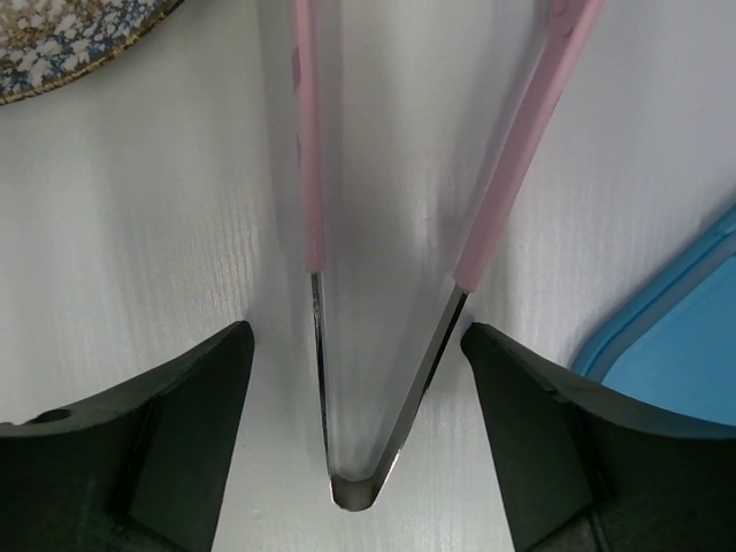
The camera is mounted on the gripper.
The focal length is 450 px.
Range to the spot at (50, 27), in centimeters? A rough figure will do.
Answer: 12
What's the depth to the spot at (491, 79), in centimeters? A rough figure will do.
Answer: 14
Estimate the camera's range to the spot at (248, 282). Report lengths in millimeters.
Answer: 148
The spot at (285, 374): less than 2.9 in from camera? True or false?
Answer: false
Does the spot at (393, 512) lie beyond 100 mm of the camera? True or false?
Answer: true
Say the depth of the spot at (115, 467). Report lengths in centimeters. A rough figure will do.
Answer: 7
